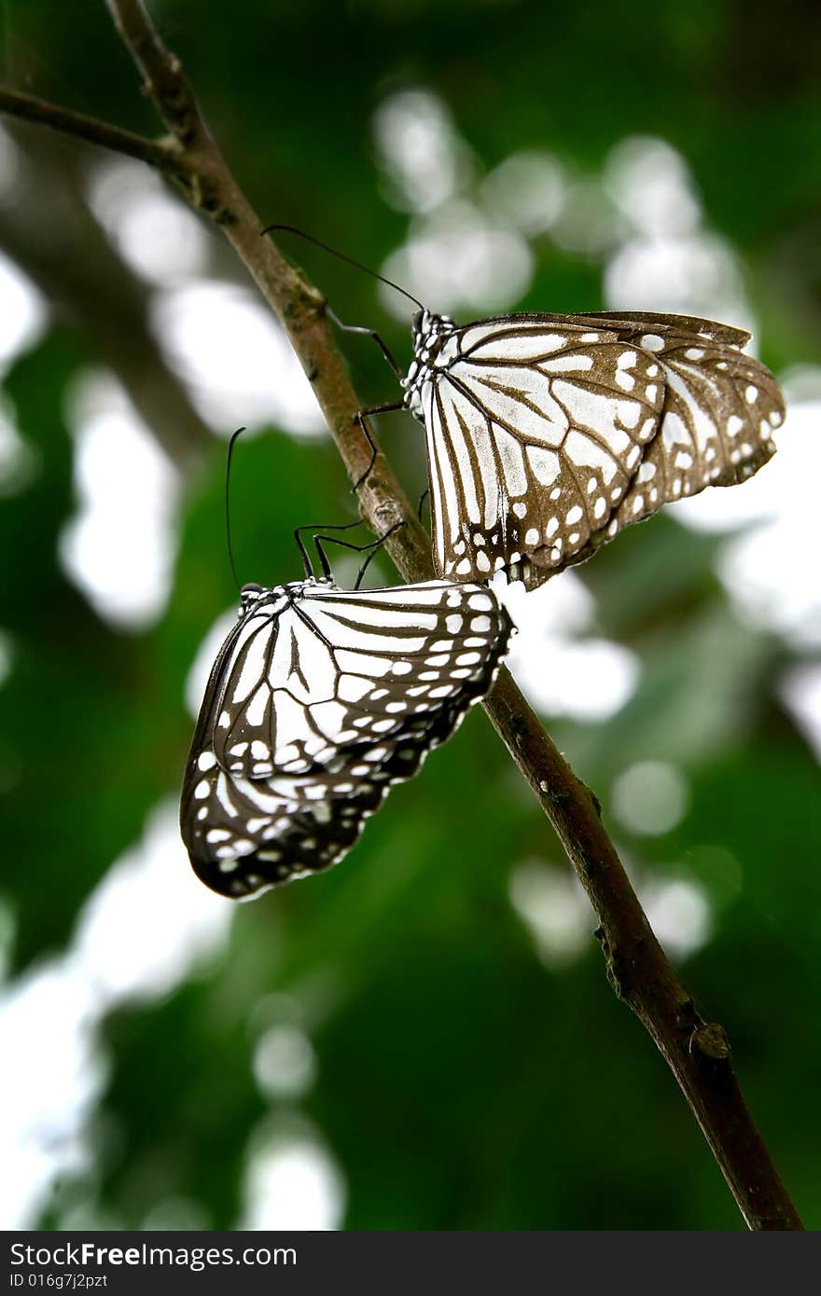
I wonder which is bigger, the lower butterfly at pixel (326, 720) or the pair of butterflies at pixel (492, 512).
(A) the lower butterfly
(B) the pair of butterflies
B
